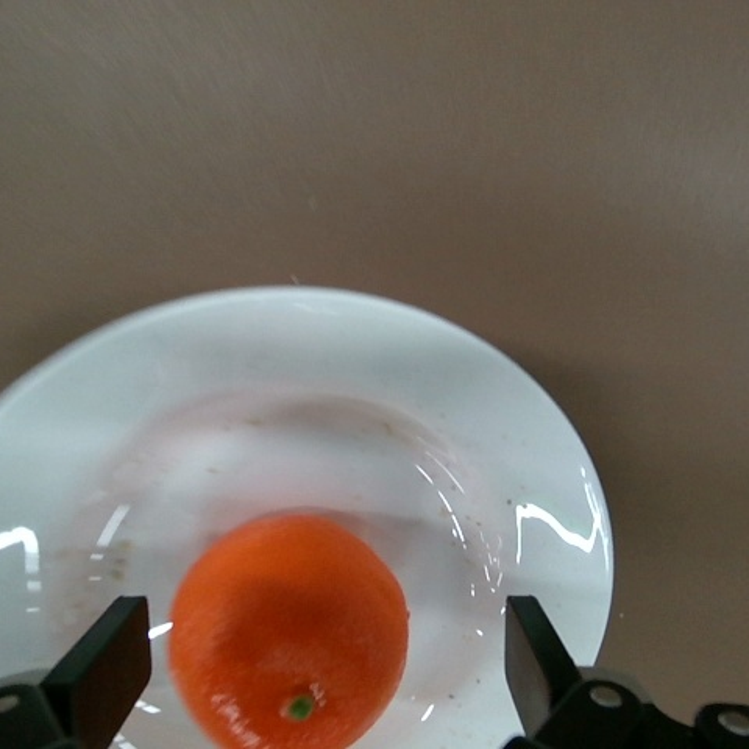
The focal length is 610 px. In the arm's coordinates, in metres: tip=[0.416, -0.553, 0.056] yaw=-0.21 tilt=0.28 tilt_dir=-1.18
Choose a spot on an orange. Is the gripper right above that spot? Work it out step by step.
Orange: pixel (289, 628)
Where the gripper would land: (324, 582)
Error right in the image: about -0.011 m
Error up in the image: about -0.006 m
Image right, in the arm's axes = (cos(yaw), sin(yaw)) = (cos(-0.21), sin(-0.21)) = (0.978, -0.208)
Image up, in the arm's axes = (-sin(yaw), cos(yaw)) = (0.208, 0.978)
Move = error right * image right + error up * image up = -0.011 * (0.978, -0.208) + (-0.006) * (0.208, 0.978) = (-0.012, -0.004) m
Goal = tip + move = (0.416, -0.553) + (-0.012, -0.004) = (0.404, -0.557) m
Length of the move = sqrt((-0.012)^2 + (-0.004)^2) = 0.013 m
Lined up (within 0.02 m)? 0.013 < 0.02, so yes
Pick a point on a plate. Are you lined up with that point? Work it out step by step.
Plate: pixel (36, 453)
Where the gripper would land: (324, 582)
Error right in the image: about -0.084 m
Error up in the image: about 0.033 m
Image right, in the arm's axes = (cos(yaw), sin(yaw)) = (cos(-0.21), sin(-0.21)) = (0.978, -0.208)
Image up, in the arm's axes = (-sin(yaw), cos(yaw)) = (0.208, 0.978)
Move = error right * image right + error up * image up = -0.084 * (0.978, -0.208) + 0.033 * (0.208, 0.978) = (-0.075, 0.050) m
Goal = tip + move = (0.416, -0.553) + (-0.075, 0.050) = (0.341, -0.503) m
Length of the move = sqrt((-0.075)^2 + 0.050^2) = 0.090 m
Lined up (within 0.02 m)? 0.090 >= 0.02, so no
